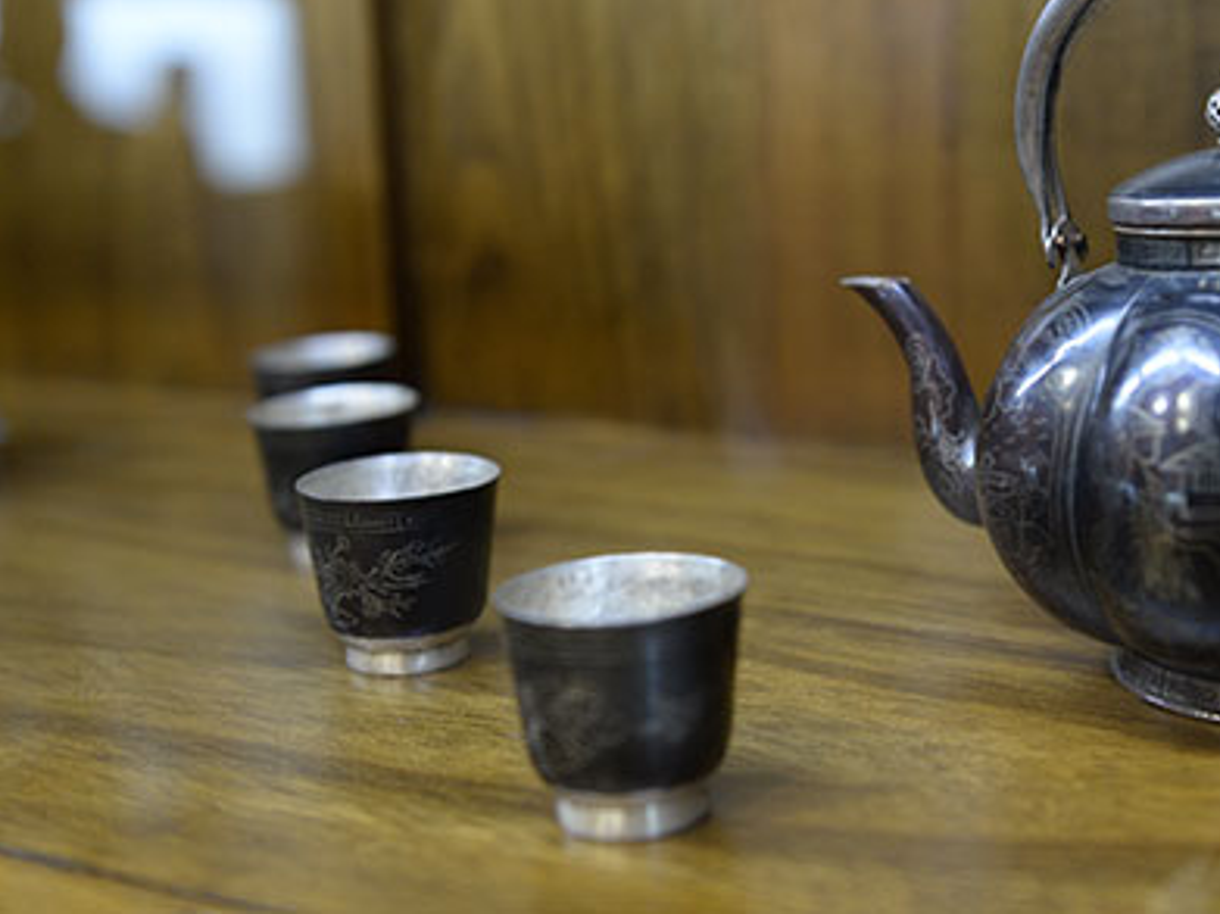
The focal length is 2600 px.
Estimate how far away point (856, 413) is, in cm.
89.1
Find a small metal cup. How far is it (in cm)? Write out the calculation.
Position in the image: (625, 684)
Endpoints: (622, 556), (628, 840)
Apparent size = √((628 - 622)² + (840 - 556)²) = 284 px
Real size ≈ 5.9 cm
Depth = focal length · real size / apparent size = 2600 · 5.9 / 284 = 54.0 cm
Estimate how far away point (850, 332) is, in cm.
88.8
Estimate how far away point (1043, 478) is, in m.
0.58
